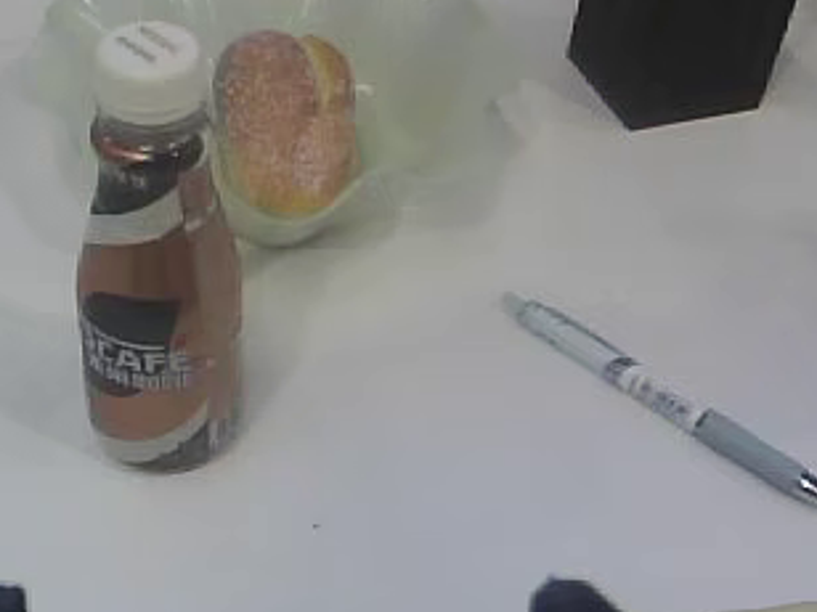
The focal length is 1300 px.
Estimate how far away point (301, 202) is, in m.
0.55
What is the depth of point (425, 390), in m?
0.51
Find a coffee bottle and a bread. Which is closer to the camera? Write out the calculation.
Coffee bottle: pixel (157, 263), depth ≈ 41.2 cm
Bread: pixel (282, 86), depth ≈ 55.0 cm
Depths: 41.2 < 55.0
Closer: coffee bottle
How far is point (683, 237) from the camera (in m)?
0.58
